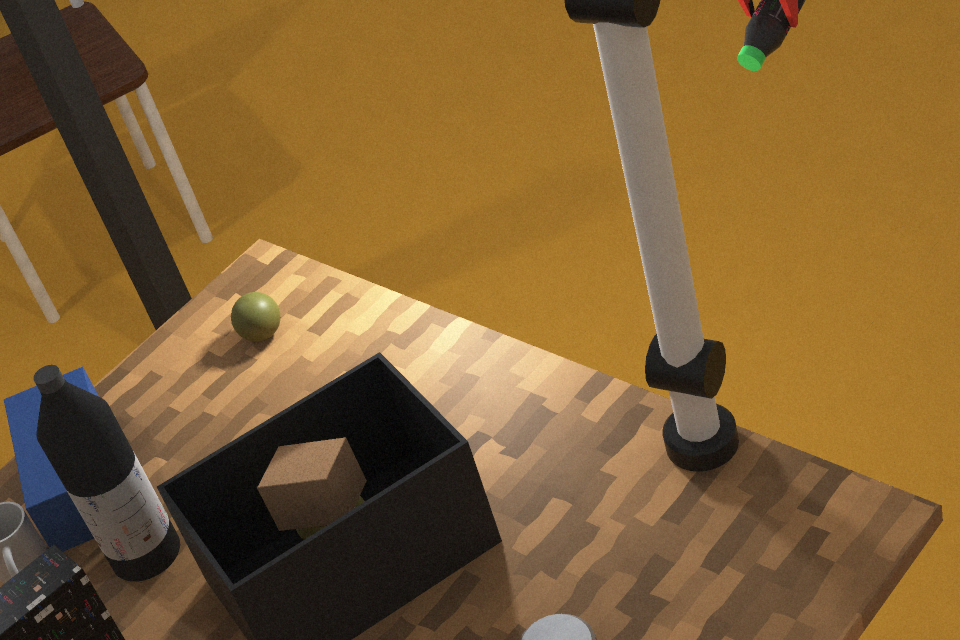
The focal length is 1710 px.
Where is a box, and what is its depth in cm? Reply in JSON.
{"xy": [311, 483], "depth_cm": 187.6}
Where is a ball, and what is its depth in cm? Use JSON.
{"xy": [255, 316], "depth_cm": 228.7}
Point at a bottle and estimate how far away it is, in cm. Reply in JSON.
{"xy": [764, 33], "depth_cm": 196.3}
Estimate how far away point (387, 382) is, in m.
2.02
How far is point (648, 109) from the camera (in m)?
1.67
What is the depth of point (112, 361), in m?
3.60
